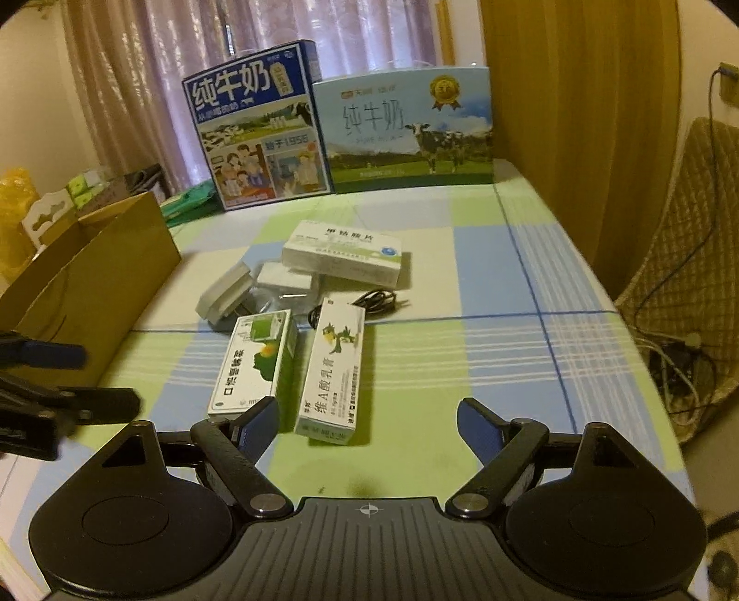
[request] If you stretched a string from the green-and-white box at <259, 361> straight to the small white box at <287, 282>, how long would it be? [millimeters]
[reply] 97 millimeters.
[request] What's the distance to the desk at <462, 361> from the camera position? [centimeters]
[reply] 28.0 centimeters.
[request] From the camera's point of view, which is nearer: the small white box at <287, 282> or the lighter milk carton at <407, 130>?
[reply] The small white box.
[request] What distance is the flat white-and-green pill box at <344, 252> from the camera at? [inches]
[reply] 13.7 inches.
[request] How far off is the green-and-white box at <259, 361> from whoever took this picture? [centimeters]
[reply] 27.4 centimeters.
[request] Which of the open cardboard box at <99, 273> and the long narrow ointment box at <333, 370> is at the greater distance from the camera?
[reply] The open cardboard box.
